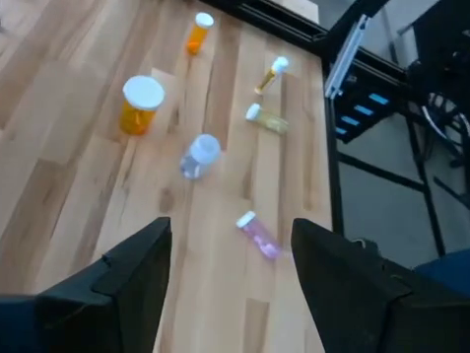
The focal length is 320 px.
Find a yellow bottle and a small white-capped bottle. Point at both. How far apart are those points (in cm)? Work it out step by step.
Yellow bottle: at (144, 93), depth ~ 36.5 cm
Small white-capped bottle: at (201, 156), depth ~ 37.4 cm
Difference across the image ~ 9.7 cm
Depth difference = 37.4 - 36.5 = 0.9 cm
Total distance = sqrt(difference across the image**2 + depth difference**2) = sqrt(9.7**2 + 0.9**2) = 9.7 cm
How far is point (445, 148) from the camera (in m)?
2.235
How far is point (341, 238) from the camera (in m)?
0.088
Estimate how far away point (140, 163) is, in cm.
39.8
